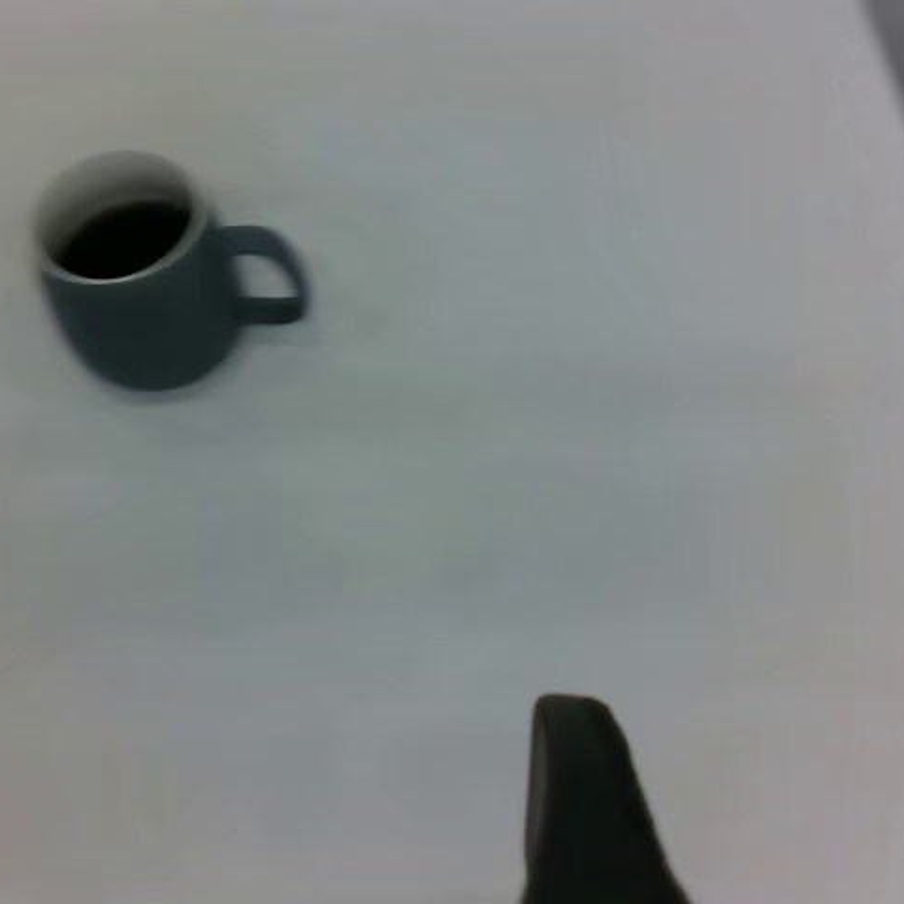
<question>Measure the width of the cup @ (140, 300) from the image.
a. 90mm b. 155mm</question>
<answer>a</answer>
